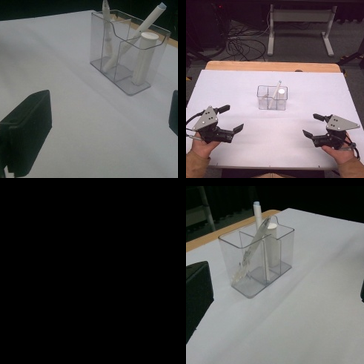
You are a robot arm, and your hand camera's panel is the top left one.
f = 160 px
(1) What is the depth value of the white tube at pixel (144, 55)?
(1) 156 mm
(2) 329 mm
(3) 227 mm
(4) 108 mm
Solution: (3)
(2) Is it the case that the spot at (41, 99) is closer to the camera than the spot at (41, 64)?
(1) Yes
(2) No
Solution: (1)
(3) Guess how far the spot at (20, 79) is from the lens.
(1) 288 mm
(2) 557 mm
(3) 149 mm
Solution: (1)
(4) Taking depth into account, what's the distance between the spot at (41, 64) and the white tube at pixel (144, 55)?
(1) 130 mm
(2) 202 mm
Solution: (2)
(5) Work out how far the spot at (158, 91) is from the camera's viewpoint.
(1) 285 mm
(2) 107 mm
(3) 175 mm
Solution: (1)
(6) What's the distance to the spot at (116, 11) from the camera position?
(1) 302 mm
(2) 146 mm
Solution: (1)
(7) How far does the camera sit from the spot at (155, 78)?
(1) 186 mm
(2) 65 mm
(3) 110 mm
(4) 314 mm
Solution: (4)
